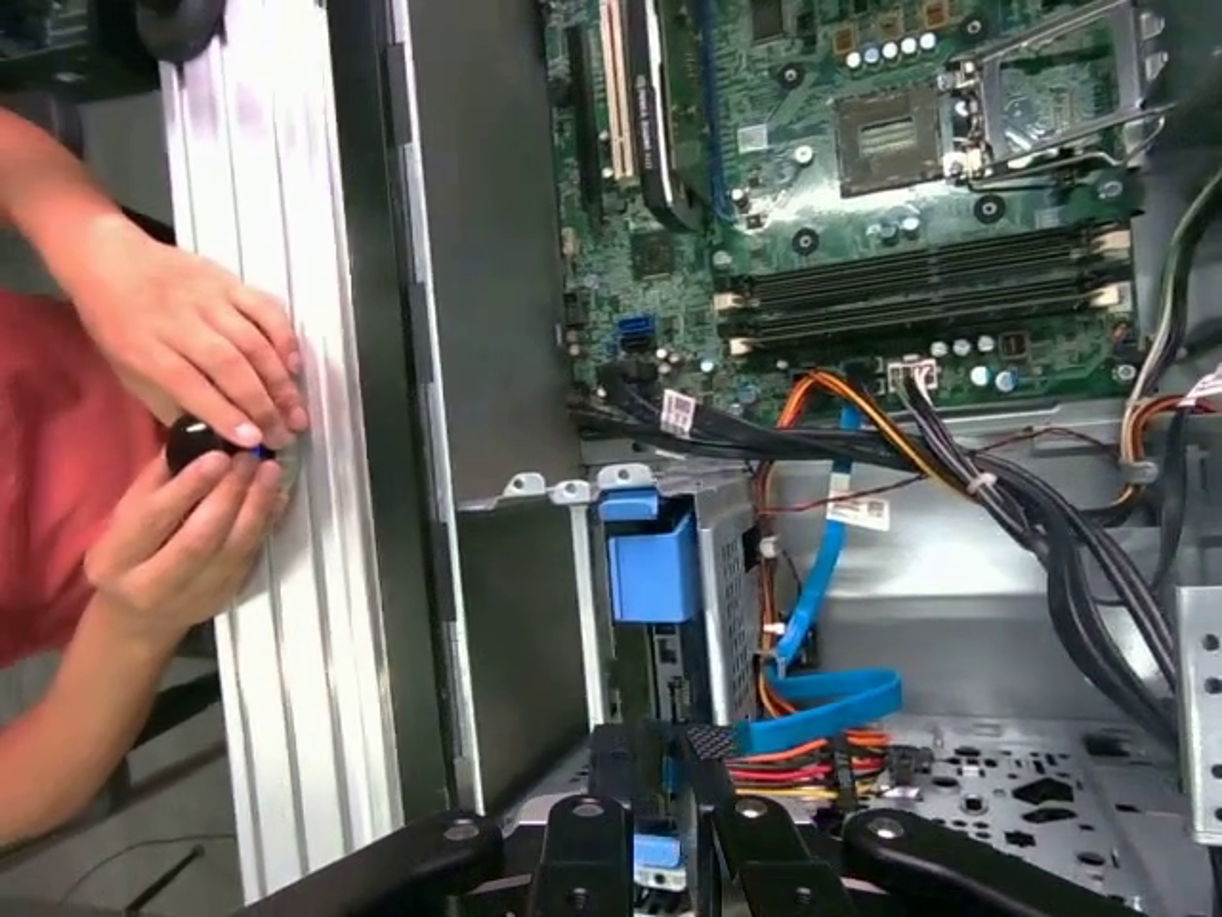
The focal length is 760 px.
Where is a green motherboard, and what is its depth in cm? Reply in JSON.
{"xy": [770, 220], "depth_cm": 34.9}
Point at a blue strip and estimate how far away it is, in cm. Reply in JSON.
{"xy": [808, 606], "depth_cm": 29.9}
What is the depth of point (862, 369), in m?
0.32
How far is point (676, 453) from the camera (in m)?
0.31
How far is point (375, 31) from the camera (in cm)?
23.6
